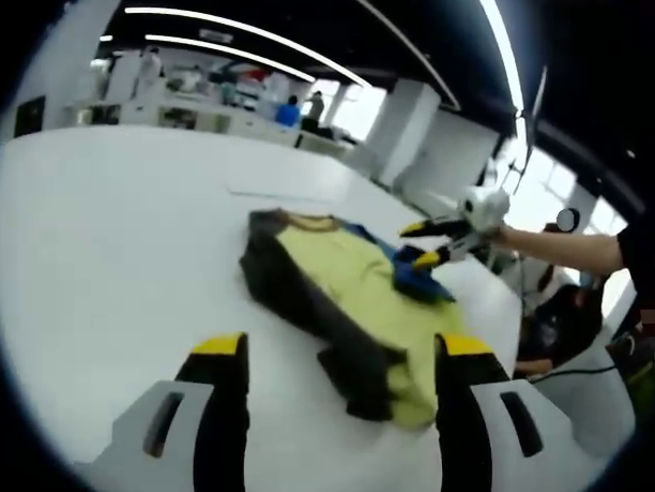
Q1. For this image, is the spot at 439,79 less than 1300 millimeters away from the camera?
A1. nope

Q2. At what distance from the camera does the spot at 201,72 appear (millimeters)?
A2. 3674 millimeters

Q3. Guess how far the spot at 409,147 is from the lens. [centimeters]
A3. 400.2 centimeters

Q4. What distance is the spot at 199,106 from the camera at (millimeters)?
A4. 1685 millimeters

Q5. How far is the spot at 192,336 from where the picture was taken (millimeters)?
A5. 160 millimeters

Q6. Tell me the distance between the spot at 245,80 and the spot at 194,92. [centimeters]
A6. 144.1 centimeters

